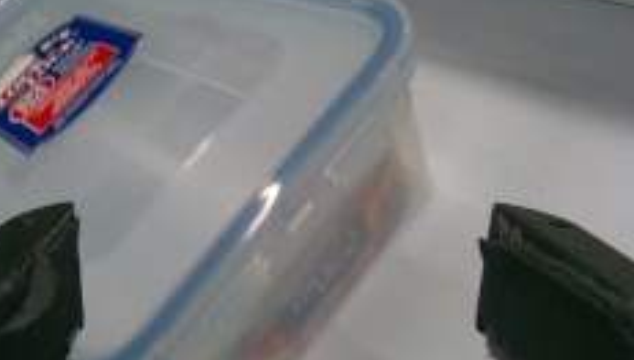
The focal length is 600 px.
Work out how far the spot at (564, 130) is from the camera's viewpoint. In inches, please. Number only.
8.2
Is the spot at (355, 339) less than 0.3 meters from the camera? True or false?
True.
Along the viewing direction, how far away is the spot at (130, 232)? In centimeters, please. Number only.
14.1
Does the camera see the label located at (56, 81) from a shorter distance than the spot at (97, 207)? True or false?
False.
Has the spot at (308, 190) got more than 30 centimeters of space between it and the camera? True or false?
False.
